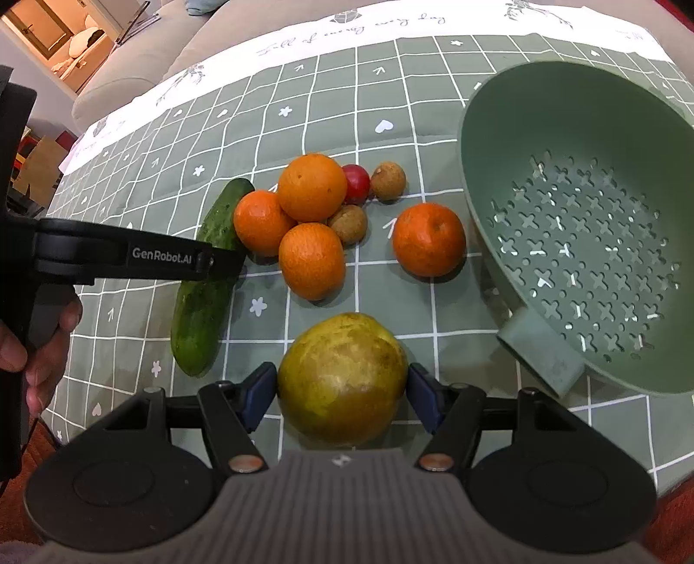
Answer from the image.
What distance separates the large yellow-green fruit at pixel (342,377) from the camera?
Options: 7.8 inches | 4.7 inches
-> 4.7 inches
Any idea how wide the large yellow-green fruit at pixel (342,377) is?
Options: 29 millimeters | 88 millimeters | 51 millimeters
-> 51 millimeters
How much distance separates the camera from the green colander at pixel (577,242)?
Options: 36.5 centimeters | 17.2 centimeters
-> 17.2 centimeters
